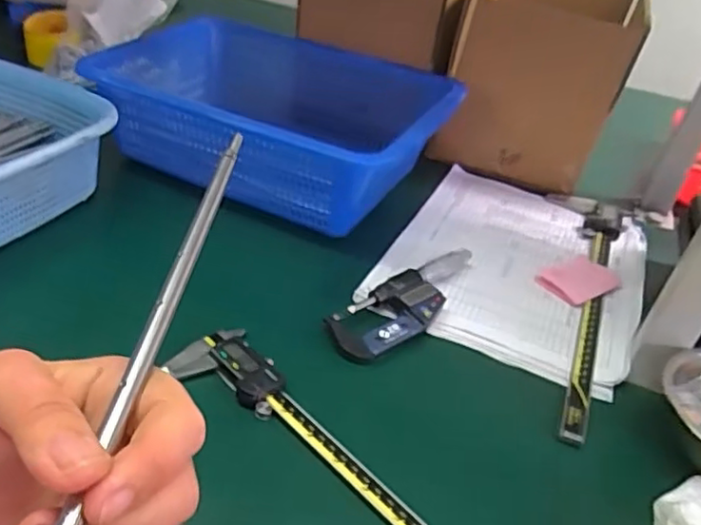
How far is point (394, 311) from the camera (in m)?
0.550
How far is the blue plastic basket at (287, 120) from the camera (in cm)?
72.7
